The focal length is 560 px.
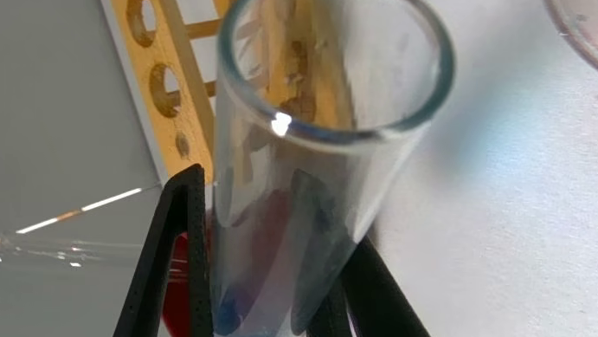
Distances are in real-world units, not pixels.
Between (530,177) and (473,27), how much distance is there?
0.191ft

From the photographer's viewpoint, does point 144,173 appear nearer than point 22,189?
No

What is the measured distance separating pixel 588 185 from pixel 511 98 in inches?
1.53

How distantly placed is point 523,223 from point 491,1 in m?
0.083

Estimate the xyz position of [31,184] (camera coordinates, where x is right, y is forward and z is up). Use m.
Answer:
(-0.191, 0.374, -0.011)

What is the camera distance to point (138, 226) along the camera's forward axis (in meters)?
0.428

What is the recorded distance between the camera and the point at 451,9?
0.731 ft

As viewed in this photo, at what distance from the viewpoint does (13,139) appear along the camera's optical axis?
1.211 feet

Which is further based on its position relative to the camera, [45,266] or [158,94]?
[45,266]

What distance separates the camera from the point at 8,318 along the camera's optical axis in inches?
13.89

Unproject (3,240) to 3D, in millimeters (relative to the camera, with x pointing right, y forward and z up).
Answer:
(-205, 357, -49)

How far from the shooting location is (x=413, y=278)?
0.275 meters

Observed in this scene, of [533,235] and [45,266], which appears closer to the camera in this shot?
[533,235]

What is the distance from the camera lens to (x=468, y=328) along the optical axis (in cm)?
25.9

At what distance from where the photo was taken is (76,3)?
41.3cm

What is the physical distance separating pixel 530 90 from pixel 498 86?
0.012 meters

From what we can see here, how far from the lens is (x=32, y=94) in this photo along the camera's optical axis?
38.1cm
